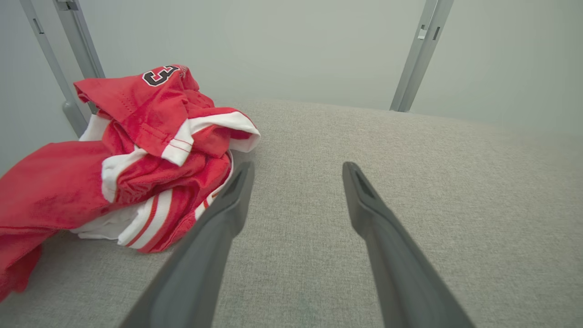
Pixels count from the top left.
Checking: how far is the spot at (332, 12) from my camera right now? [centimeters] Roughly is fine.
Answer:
60 centimetres
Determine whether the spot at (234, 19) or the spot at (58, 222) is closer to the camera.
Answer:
the spot at (58, 222)
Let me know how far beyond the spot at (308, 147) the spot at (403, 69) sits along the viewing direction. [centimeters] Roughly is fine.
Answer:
38 centimetres
